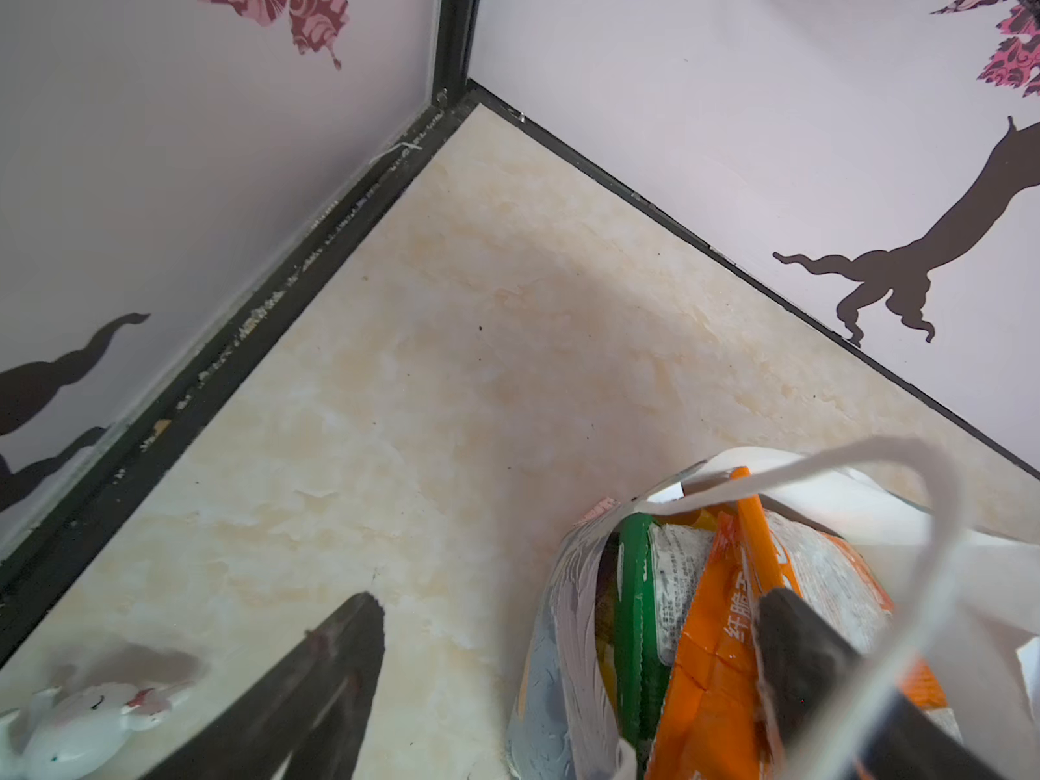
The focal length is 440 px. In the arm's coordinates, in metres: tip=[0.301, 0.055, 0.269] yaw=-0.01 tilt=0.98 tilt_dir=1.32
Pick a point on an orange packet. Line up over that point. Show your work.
Orange packet: at (714, 649)
Where the gripper would land: (439, 613)
Offset right in the picture ≈ 0.085 m
Offset up in the picture ≈ -0.011 m
Picture right, in the arm's axes = (cos(yaw), sin(yaw)) = (cos(-0.01), sin(-0.01)) = (1.000, -0.010)
Picture up, in the arm's axes = (-sin(yaw), cos(yaw)) = (0.010, 1.000)
Move = offset right * picture right + offset up * picture up = 0.085 * (1.000, -0.010) + (-0.011) * (0.010, 1.000) = (0.085, -0.012) m
Goal = tip + move = (0.301, 0.055) + (0.085, -0.012) = (0.386, 0.043) m
Length of the move = sqrt(0.085^2 + (-0.012)^2) = 0.086 m
Lined up before moving (within 0.02 m)? 0.086 >= 0.02, so no
